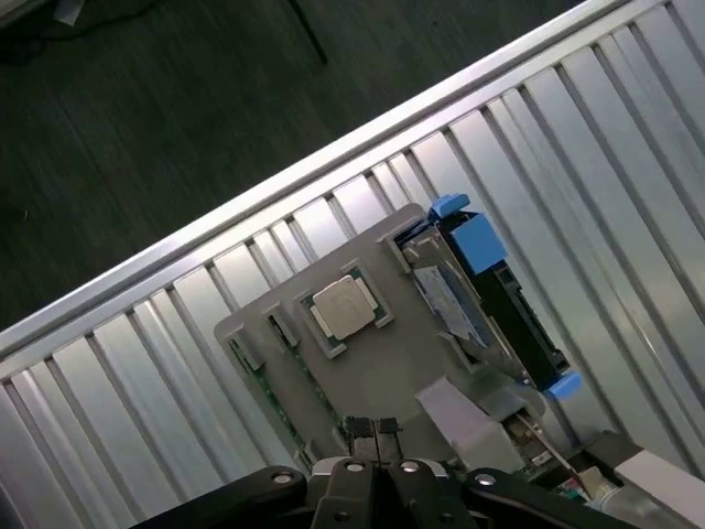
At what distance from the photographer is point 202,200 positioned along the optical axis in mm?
1213

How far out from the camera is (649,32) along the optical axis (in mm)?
397

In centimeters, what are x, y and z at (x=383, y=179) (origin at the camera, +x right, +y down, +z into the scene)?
(2.8, -8.0, 38.3)

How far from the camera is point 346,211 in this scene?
380 millimetres

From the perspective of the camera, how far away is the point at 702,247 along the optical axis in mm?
388

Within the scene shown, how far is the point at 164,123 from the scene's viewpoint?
1225 mm

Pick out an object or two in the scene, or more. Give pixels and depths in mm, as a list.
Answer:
- silver processor [343,310]: 356 mm
- ram stick [270,391]: 359 mm

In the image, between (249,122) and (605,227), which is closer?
(605,227)

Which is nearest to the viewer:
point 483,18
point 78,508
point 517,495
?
point 517,495

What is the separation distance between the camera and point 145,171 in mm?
1213

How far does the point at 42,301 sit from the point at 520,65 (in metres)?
1.31

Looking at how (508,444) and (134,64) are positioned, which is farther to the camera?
(134,64)

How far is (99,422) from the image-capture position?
36.9 cm

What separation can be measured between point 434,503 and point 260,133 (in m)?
1.25

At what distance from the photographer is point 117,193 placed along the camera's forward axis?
1.21 metres

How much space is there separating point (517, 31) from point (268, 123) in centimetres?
79.1

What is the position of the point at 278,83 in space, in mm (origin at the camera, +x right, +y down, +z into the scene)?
(-212, -537, 1244)

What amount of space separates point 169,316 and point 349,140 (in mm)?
221
